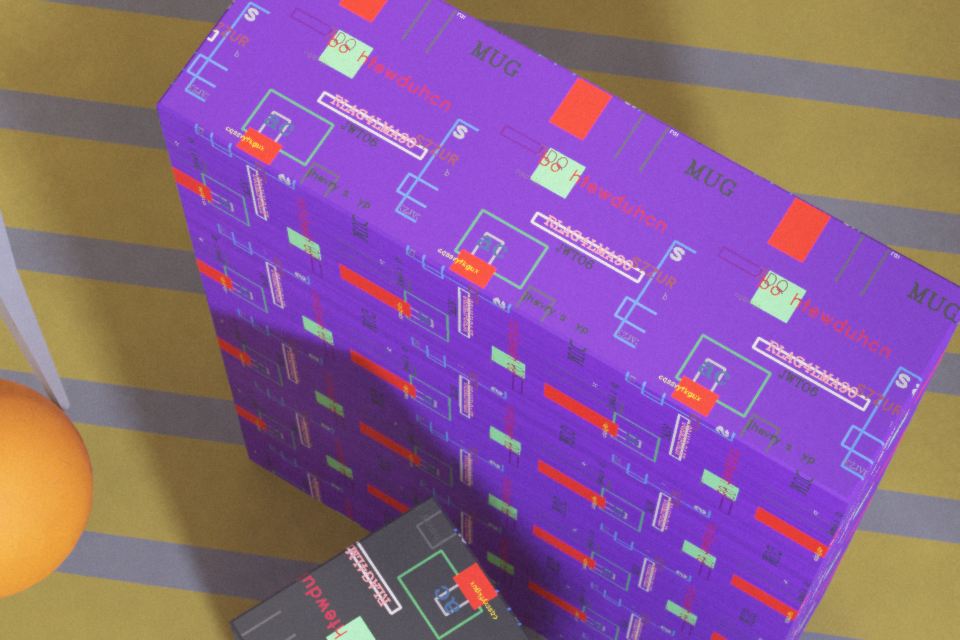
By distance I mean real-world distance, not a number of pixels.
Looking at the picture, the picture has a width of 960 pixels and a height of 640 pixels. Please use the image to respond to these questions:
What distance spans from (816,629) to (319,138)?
0.320 metres

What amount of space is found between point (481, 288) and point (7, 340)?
13.21 inches

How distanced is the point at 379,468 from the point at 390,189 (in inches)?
7.66

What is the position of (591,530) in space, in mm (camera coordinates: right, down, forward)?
(31, 59, 708)

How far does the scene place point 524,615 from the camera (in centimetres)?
83.4

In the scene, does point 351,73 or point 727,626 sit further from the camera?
point 727,626

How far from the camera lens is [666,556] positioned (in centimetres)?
68.8

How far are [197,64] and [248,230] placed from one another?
0.056 meters

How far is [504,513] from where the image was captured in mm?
743

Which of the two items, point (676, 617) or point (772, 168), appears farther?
point (772, 168)

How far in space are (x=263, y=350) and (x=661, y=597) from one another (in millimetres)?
137

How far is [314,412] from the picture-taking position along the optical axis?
76.7 cm

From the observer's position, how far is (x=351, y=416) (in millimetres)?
748

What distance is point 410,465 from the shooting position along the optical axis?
0.757m

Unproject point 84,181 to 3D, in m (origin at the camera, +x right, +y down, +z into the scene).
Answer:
(-0.143, -0.050, 0.906)

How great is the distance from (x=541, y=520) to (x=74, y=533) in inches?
5.47

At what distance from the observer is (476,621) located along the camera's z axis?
621 millimetres

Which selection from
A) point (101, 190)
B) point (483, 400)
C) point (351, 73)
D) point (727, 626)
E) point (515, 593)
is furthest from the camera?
point (101, 190)

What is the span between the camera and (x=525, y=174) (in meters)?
0.603

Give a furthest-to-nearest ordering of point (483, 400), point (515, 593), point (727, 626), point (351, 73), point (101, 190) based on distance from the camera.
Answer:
point (101, 190)
point (515, 593)
point (727, 626)
point (483, 400)
point (351, 73)

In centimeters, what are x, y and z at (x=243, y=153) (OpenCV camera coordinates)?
(-5.7, -4.0, 60.6)

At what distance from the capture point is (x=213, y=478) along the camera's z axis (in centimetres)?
86.5
